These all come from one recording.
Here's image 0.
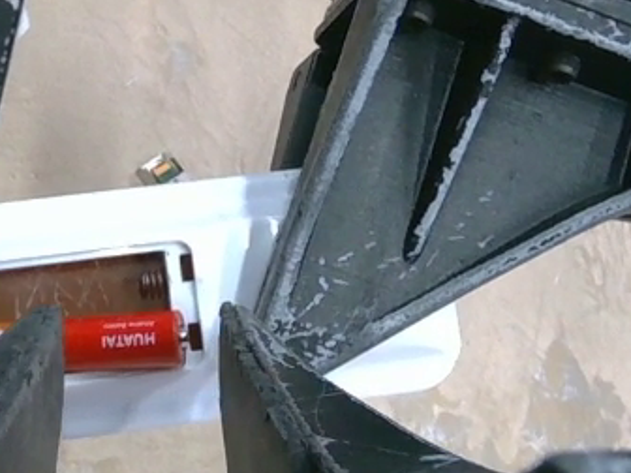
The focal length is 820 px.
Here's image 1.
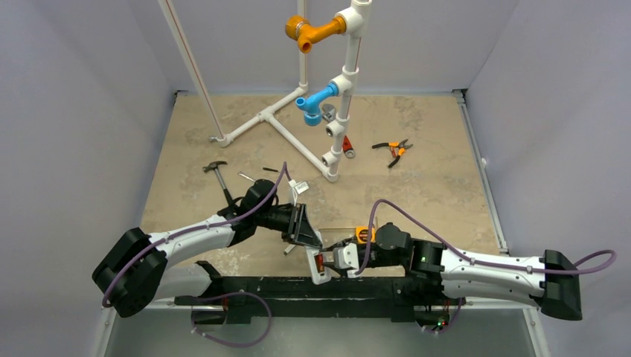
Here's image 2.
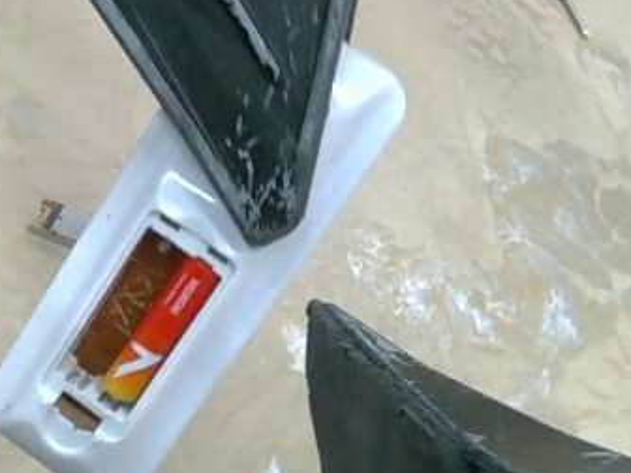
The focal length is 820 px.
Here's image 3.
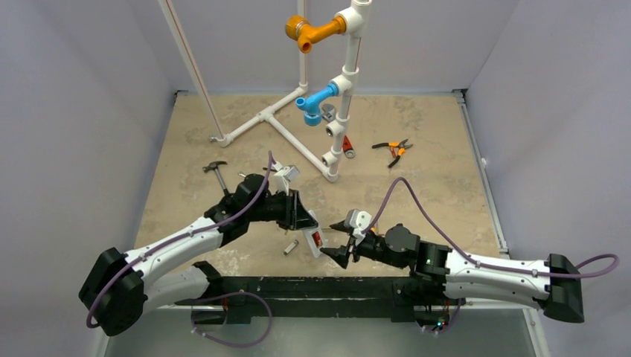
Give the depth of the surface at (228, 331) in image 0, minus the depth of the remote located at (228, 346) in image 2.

-69 millimeters

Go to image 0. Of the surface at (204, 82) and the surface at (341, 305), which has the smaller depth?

The surface at (341, 305)

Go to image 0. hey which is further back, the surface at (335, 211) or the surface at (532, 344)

The surface at (532, 344)

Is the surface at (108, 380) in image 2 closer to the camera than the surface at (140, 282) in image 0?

No

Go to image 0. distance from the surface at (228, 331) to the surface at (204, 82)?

232 millimeters

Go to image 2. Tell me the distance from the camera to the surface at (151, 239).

192 millimeters

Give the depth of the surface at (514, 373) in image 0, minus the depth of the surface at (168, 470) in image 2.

91 millimeters

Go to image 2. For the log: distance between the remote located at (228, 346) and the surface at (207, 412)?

111 millimeters

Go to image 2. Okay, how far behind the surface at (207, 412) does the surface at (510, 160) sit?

83 millimeters

